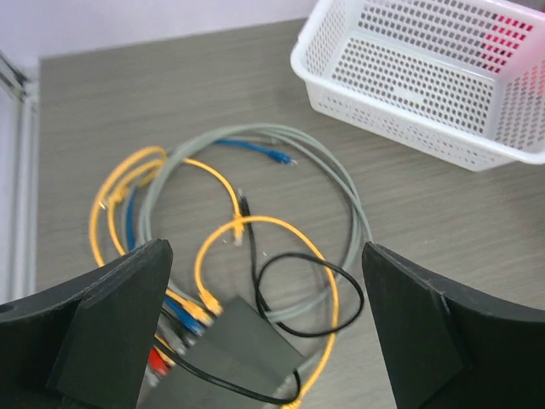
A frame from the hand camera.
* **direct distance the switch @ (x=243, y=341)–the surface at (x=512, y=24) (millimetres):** 590
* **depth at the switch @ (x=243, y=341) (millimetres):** 358
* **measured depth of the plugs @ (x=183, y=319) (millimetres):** 382
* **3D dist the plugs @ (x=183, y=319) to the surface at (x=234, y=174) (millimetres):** 207
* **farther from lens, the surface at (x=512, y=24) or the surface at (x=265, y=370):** surface at (x=512, y=24)
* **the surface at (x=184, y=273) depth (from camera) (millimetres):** 424
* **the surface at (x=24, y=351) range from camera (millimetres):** 61
